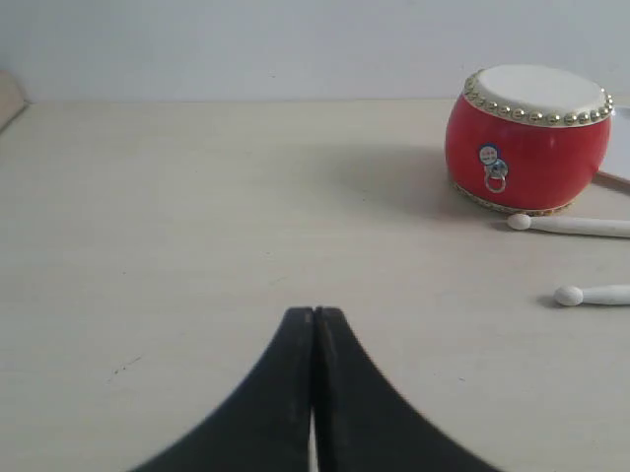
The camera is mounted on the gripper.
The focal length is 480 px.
In this image, the depth of the spot at (510, 287) is roughly 38.4 centimetres.
The Euclidean distance from the spot at (229, 90) to the spot at (611, 244) measures 48.8 centimetres.
The spot at (387, 168) has a depth from the camera of 52.8 centimetres.
In this image, the depth of the spot at (611, 244) is roughly 42.5 centimetres.
Measured from the camera, the spot at (229, 90) is 65.9 centimetres away.
Measured from the camera, the spot at (587, 202) is 47.6 centimetres away.
The depth at the spot at (291, 208) is 46.7 centimetres.
